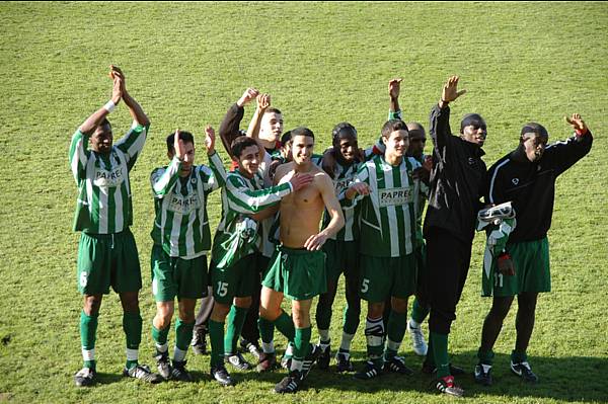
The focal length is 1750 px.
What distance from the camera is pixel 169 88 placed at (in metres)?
25.6

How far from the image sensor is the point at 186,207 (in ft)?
40.4

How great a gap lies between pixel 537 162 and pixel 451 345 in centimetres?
216

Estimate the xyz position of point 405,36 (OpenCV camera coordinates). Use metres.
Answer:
(1.73, -2.80, 29.73)

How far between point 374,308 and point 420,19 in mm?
18833

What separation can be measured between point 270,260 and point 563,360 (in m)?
2.51

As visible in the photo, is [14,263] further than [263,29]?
No

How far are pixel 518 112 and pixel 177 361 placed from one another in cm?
1295

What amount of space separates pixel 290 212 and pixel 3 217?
693 cm

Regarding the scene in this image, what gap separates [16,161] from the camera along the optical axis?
68.8ft

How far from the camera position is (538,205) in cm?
1243

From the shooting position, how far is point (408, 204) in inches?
498

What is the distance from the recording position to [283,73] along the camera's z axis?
27.0 metres

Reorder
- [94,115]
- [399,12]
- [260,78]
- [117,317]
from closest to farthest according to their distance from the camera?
1. [94,115]
2. [117,317]
3. [260,78]
4. [399,12]

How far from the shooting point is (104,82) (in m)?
25.6

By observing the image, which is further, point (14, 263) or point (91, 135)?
point (14, 263)

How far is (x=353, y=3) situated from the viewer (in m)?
32.7

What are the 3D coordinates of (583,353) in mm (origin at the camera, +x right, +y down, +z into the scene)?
(2185, 1190, 13719)

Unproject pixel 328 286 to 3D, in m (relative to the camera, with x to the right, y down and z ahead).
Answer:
(0.19, 0.63, 13.12)

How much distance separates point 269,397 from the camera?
479 inches

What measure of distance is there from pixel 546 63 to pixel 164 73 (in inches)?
246

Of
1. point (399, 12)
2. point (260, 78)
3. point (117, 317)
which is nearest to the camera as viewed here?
point (117, 317)

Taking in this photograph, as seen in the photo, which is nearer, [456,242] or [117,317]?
[456,242]
